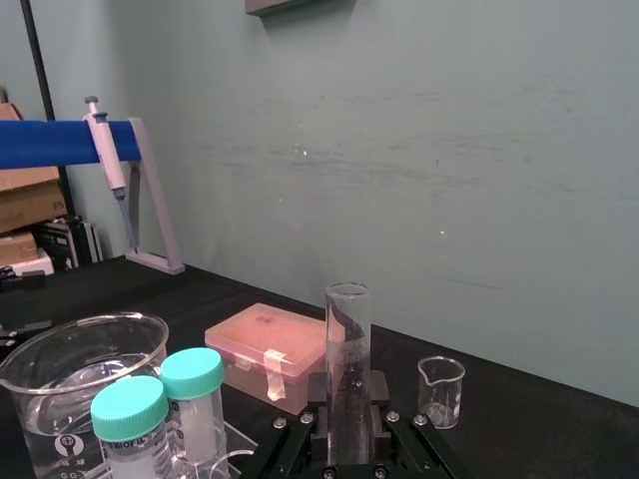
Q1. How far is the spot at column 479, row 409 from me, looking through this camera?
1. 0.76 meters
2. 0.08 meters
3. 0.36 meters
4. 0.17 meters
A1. 3.

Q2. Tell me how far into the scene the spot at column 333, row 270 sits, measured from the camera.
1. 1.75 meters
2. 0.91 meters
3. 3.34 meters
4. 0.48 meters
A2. 2.

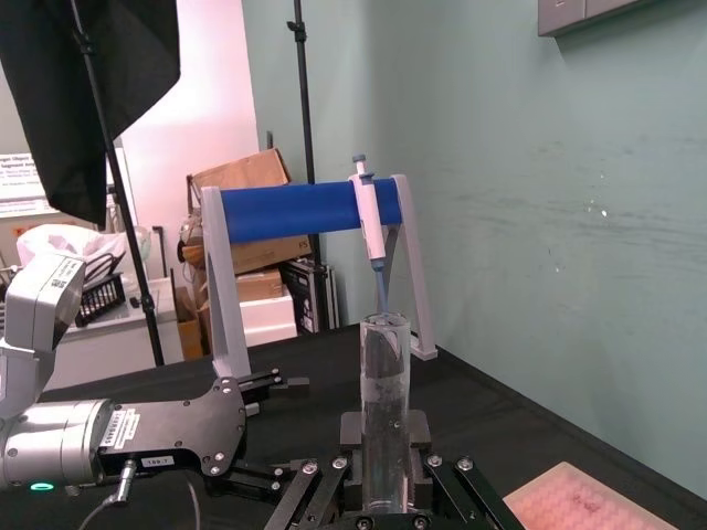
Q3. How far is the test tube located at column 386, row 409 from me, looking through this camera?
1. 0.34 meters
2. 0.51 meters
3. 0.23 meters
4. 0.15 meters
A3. 4.

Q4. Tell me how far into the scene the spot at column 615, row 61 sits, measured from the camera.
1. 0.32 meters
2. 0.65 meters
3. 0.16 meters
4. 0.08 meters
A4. 2.

